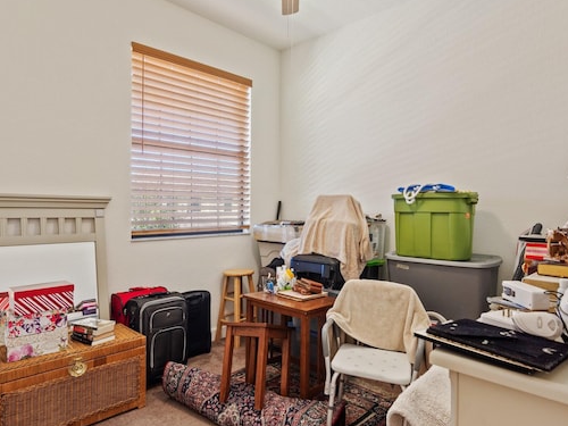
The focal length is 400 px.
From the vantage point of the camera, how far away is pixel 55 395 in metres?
2.12

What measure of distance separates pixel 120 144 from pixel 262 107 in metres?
1.58

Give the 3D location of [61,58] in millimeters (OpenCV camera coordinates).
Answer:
(-1493, -1040, 2679)

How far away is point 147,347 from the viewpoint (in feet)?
9.00

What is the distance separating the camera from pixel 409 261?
2.70 metres

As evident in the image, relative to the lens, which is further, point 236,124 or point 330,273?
point 236,124

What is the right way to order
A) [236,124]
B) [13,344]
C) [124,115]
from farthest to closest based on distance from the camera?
[236,124] > [124,115] > [13,344]

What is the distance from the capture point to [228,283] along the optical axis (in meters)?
3.76

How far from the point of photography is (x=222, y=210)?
377cm

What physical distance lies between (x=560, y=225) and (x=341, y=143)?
1.85 m

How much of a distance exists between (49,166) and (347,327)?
85.9 inches

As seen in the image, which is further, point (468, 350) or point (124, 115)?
point (124, 115)

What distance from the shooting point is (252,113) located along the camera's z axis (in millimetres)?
3981

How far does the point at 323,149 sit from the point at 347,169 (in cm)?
36

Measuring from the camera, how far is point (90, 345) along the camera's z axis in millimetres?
2325

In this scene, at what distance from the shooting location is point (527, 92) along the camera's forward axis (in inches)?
103

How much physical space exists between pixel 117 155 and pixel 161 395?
68.6 inches

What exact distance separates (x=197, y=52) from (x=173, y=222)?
58.9 inches

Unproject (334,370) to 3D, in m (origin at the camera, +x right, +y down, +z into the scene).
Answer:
(0.26, 0.81, 2.04)

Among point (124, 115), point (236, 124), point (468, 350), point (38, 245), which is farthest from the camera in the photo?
point (236, 124)

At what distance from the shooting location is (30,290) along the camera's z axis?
216 centimetres

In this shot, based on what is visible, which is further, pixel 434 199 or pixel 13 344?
pixel 434 199

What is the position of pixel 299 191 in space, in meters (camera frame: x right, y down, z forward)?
(0.16, -0.22, 4.07)
